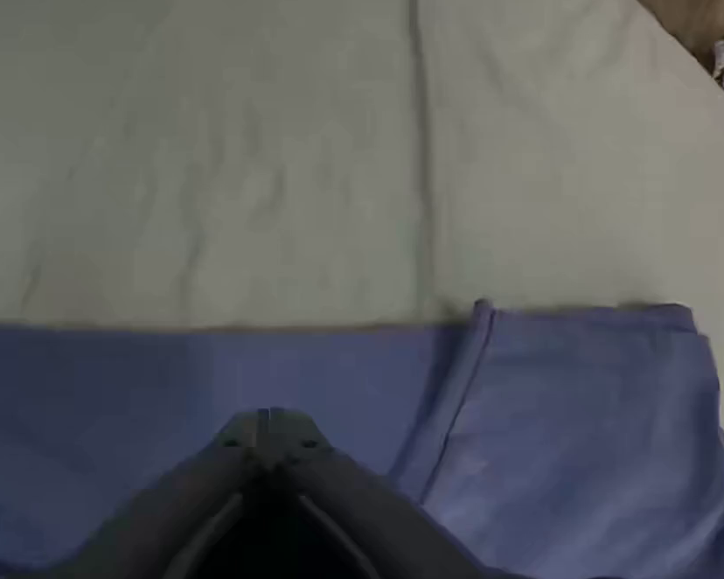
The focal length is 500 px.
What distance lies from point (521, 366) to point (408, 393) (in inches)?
2.41

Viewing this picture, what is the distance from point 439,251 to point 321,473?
201mm

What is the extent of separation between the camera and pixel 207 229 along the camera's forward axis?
0.826ft

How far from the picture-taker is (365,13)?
0.380 m

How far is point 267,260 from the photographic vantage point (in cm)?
25.1

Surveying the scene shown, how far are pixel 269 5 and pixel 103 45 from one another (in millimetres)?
144

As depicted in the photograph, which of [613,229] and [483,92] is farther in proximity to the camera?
[483,92]

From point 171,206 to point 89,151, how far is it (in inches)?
2.81

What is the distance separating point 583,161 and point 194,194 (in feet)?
0.886

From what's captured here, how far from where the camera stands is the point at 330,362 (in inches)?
9.10

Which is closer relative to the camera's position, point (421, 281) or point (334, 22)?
point (421, 281)

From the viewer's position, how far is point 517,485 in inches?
8.65

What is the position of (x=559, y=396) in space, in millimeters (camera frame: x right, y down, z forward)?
(101, 56, 243)

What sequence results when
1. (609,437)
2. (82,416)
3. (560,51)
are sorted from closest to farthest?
(82,416) < (609,437) < (560,51)

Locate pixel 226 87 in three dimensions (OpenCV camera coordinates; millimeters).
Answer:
(-90, -136, 306)

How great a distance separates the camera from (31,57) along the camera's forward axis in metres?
0.292

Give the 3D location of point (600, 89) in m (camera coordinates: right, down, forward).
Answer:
(0.218, -0.166, 0.390)

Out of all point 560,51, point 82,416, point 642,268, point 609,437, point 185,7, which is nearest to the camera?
point 82,416

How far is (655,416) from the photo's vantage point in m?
0.248

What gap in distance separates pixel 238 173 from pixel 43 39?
0.738 feet

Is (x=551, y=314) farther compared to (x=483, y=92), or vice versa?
(x=483, y=92)

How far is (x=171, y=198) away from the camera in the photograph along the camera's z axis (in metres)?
0.257

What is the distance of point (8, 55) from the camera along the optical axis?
0.289 metres
